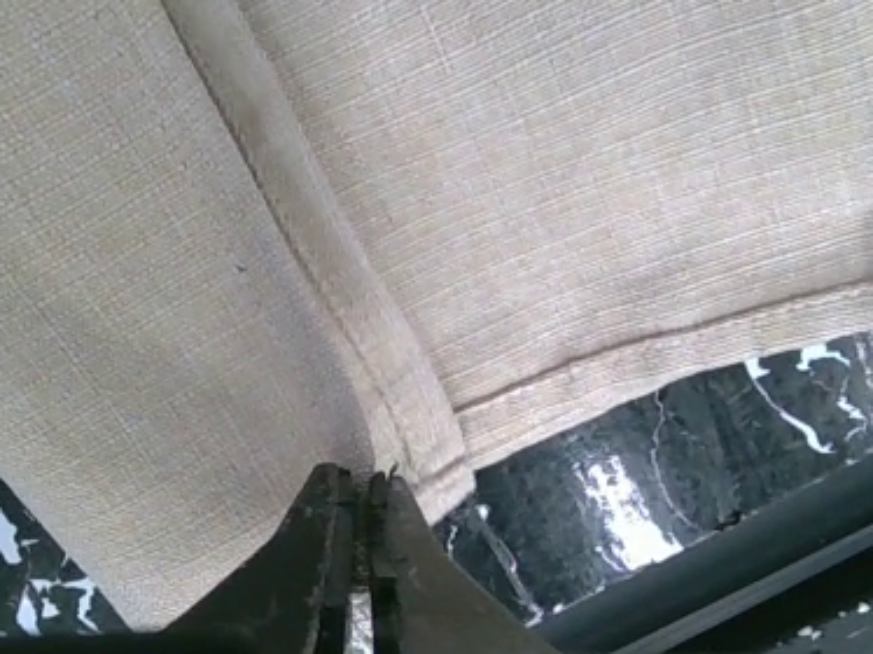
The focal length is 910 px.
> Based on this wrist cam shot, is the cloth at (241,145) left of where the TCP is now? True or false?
true
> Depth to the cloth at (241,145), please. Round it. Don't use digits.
six inches
